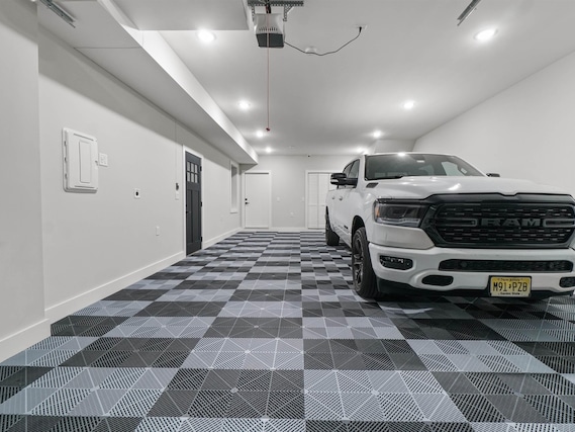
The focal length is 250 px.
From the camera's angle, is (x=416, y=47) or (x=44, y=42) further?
(x=416, y=47)

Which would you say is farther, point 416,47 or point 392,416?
point 416,47

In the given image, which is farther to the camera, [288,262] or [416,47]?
[288,262]

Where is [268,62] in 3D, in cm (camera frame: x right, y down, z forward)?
(-23, -193, 319)

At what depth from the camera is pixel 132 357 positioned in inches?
60.9

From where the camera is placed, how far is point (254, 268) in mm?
3684

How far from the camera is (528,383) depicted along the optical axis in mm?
1214

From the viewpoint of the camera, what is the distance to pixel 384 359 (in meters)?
1.45

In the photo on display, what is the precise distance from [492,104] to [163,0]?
4695 millimetres

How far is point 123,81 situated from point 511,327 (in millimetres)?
4495

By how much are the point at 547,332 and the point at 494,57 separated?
120 inches

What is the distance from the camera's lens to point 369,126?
583cm

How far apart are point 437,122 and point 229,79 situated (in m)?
4.48

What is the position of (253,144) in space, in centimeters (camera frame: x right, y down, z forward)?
(-102, -217, 773)

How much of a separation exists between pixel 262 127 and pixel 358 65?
3.24 meters

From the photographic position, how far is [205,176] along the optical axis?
5.89m

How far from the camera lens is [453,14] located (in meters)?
2.27

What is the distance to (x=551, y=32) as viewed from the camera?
2.42 metres

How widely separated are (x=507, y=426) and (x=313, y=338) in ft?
3.33

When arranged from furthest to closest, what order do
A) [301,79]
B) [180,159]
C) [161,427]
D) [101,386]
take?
[180,159] > [301,79] > [101,386] > [161,427]

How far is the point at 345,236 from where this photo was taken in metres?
3.20

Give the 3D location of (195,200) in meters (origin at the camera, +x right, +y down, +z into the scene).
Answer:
(-1.86, -0.31, 5.27)

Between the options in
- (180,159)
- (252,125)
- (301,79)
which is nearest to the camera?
(301,79)
